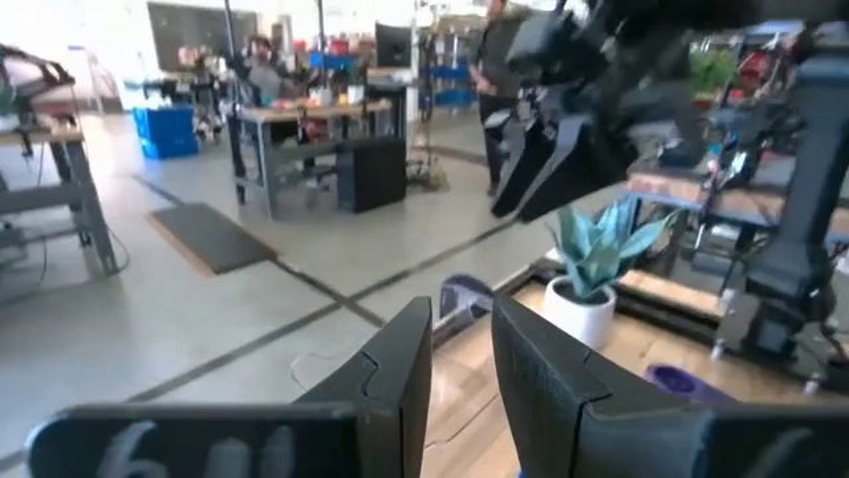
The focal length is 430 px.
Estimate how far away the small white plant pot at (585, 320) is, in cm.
60.8
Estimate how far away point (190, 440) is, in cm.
3.5
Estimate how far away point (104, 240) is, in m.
2.60
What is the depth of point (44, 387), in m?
1.73
